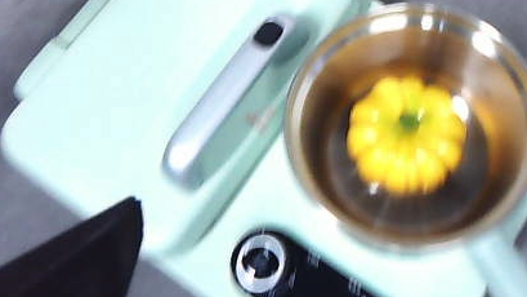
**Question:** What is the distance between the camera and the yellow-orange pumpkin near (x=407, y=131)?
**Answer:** The scene depth at the yellow-orange pumpkin near (x=407, y=131) is 373 mm.

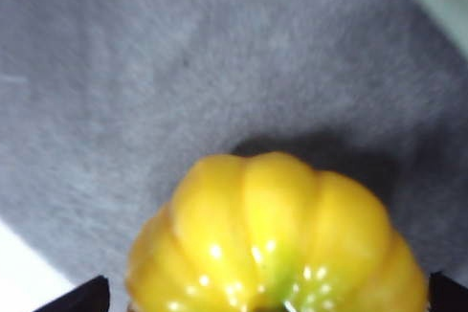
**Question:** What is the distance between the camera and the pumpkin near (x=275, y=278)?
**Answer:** The scene depth at the pumpkin near (x=275, y=278) is 95 mm.

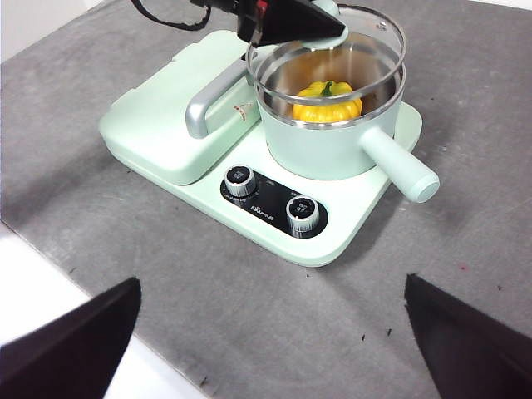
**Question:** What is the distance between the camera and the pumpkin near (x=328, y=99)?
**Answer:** The scene depth at the pumpkin near (x=328, y=99) is 357 mm.

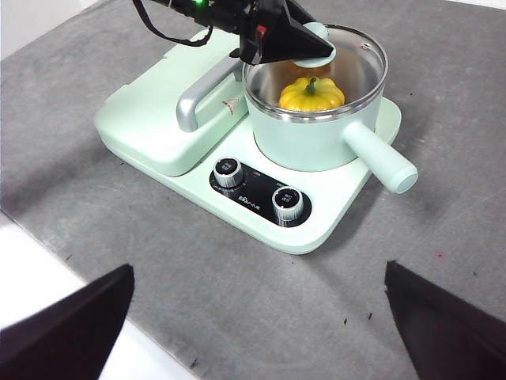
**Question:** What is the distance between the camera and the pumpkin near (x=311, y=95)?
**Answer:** The scene depth at the pumpkin near (x=311, y=95) is 421 mm.

